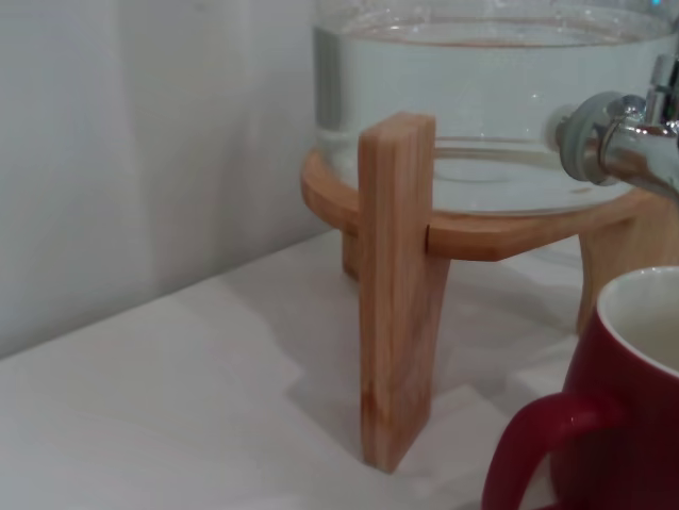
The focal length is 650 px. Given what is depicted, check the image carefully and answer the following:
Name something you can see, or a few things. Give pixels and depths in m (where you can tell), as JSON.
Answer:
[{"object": "faucet", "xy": [627, 140], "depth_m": 0.218}, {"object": "red cup", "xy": [616, 427]}]

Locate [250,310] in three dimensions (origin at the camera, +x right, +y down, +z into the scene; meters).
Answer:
(-0.053, 0.033, 0.385)

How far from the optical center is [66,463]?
0.275 meters

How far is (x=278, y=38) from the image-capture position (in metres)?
0.398

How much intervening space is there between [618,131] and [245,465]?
0.193m

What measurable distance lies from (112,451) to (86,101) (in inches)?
6.89

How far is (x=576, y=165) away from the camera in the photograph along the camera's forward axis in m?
0.232

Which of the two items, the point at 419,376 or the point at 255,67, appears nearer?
the point at 419,376

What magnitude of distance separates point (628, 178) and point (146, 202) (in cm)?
26.2

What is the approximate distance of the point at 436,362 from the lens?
0.338 meters

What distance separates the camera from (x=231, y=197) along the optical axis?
0.419m

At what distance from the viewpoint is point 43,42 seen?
12.19 inches

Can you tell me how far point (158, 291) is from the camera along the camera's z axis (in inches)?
16.07

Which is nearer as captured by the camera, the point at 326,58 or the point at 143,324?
the point at 326,58

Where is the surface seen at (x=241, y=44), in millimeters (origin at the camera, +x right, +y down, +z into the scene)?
(-58, -124, 383)

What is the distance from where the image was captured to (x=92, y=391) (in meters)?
0.318

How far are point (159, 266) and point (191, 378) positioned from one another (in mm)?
100

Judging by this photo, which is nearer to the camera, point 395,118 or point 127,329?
point 395,118
